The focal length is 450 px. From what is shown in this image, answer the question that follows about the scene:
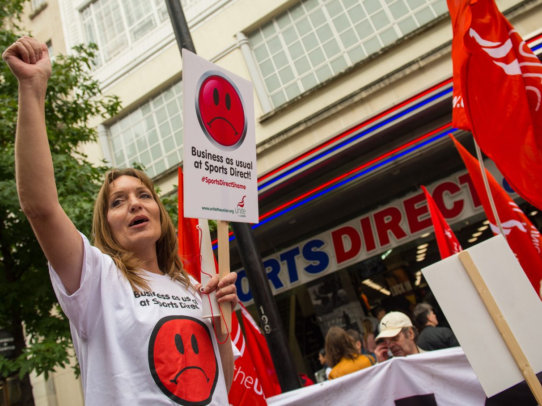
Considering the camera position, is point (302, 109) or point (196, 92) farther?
point (302, 109)

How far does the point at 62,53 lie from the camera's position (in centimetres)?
1215

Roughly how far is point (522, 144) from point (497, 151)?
17 cm

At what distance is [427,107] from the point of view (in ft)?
22.4

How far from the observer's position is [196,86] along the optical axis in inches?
86.8

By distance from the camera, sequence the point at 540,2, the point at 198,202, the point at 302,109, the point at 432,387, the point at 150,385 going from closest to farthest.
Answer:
the point at 150,385, the point at 198,202, the point at 432,387, the point at 540,2, the point at 302,109

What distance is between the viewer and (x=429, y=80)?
287 inches

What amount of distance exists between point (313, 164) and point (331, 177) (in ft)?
1.65

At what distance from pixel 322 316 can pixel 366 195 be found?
102 inches

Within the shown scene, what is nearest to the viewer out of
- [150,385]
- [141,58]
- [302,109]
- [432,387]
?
[150,385]

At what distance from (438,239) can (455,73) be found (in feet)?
5.46

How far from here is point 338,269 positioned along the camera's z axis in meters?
8.01

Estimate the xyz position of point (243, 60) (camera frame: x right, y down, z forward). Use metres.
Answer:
(-0.57, -2.90, 9.12)

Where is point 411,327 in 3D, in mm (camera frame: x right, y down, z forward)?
(1411, 1252, 4520)

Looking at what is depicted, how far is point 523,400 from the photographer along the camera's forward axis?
2.86m

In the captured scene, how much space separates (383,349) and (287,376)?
1.01 m

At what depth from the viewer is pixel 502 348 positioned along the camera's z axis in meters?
2.38

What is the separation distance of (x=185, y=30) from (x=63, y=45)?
9.00 meters

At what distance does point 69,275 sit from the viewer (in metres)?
1.47

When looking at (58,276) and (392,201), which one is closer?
(58,276)

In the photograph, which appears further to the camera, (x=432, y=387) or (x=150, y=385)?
(x=432, y=387)

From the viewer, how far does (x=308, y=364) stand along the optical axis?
9134 mm

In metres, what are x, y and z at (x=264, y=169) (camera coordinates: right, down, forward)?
(-0.12, -0.64, 8.55)
